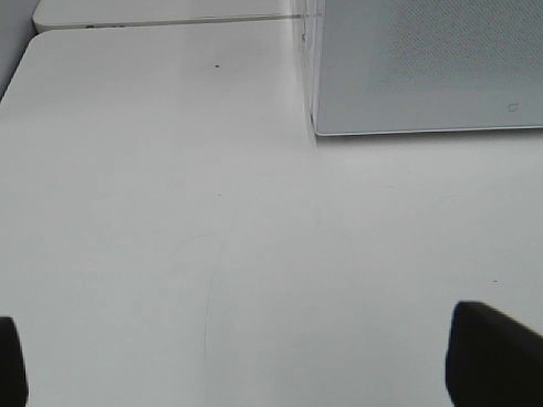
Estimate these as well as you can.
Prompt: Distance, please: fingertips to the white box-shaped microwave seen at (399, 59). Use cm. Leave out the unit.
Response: 40.1

